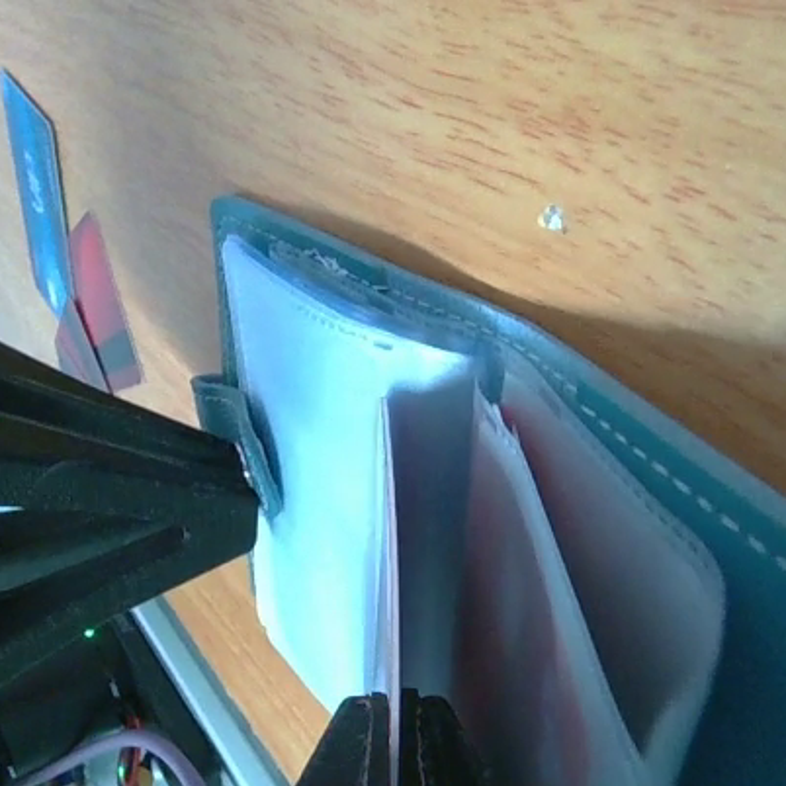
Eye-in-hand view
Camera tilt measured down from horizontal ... 33 deg
